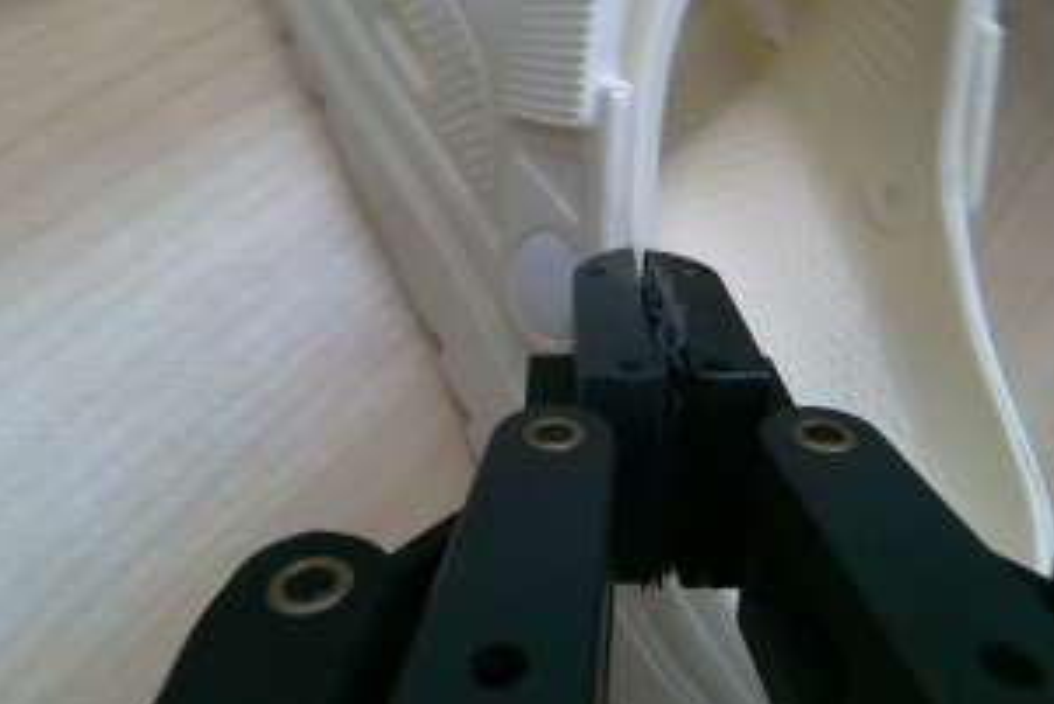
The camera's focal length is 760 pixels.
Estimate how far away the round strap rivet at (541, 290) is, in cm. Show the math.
Actual size ≈ 1.8 cm
Opposite edges: (537, 333), (548, 228)
Size in the image = √((548 − 537)² + (333 − 228)²) = 106 px
Distance from the camera = focal length × actual size ÷ size in the image = 760 × 1.8 ÷ 106 = 12.9 cm
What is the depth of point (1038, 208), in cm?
24.2
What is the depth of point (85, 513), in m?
0.129
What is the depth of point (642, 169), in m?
0.114
